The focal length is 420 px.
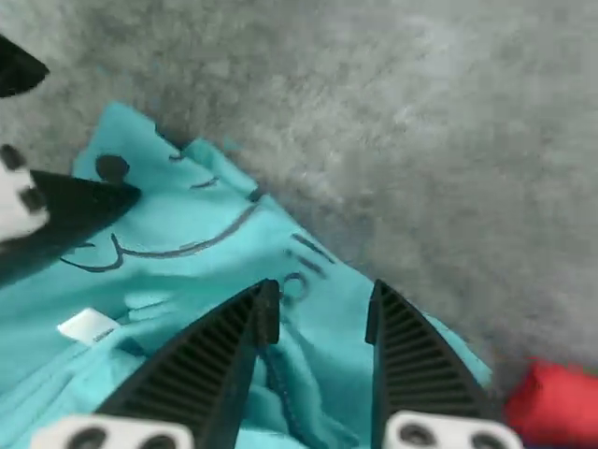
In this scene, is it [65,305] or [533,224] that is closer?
[65,305]

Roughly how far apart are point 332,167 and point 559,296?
0.12 meters

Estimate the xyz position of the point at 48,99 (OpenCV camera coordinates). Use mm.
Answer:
(-98, -47, 159)

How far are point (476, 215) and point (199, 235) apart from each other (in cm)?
11.4

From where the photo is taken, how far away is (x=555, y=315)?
19.0 centimetres

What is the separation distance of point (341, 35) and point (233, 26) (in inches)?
1.62

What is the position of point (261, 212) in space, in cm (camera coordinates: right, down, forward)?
(-1.7, -0.4, 15.0)

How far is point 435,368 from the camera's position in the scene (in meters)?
0.09

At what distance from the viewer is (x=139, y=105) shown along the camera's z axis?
0.532 ft

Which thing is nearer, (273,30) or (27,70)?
(27,70)

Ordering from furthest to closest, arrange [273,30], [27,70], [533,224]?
[533,224] > [273,30] > [27,70]

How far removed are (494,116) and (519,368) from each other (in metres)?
0.11

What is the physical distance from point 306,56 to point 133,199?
0.08 m

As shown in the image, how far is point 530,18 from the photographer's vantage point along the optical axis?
0.17 metres

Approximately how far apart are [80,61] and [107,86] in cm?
1.3

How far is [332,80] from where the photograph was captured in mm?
165

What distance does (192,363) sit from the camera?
0.09 m

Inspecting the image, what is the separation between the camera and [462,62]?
0.549 ft

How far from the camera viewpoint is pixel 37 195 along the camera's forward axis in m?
0.09

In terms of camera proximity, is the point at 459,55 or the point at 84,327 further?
the point at 459,55

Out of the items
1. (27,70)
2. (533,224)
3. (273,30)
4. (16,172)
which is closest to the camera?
(16,172)

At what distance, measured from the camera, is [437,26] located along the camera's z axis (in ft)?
0.54

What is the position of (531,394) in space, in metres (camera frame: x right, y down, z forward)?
(0.094, 0.071, 0.178)
